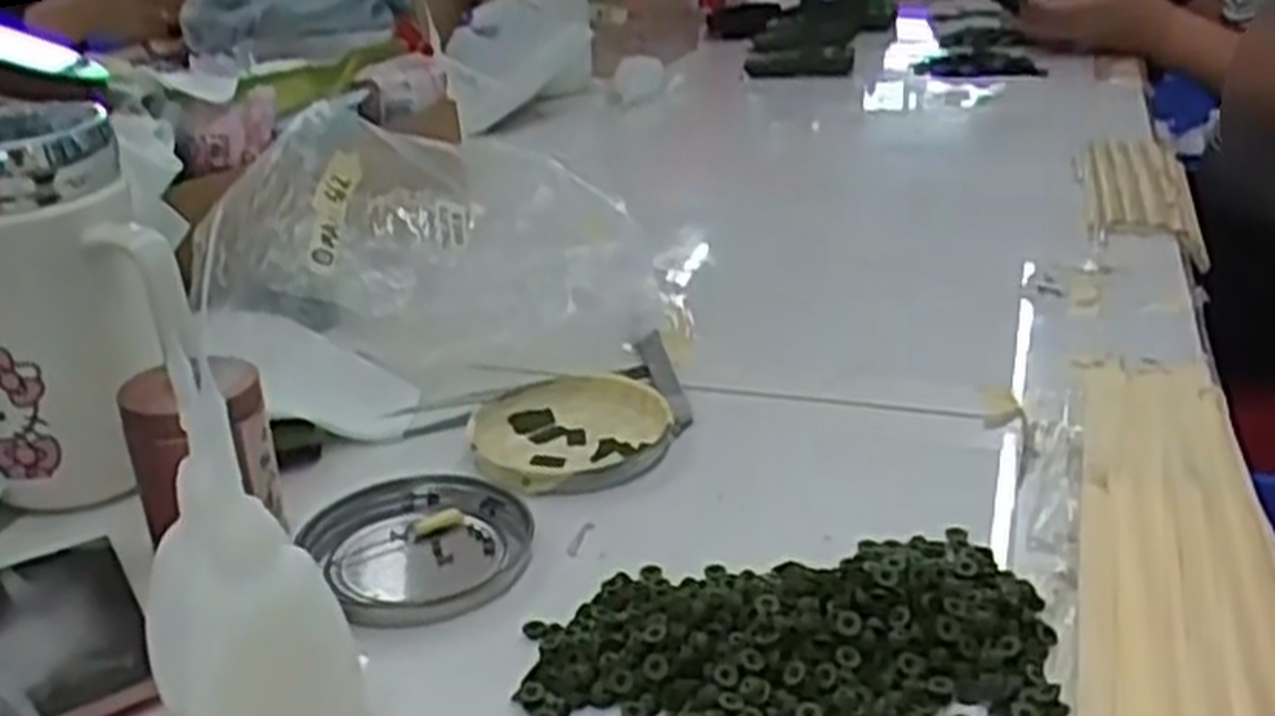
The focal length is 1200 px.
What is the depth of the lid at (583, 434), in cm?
48.2
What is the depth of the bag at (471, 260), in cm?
56.9
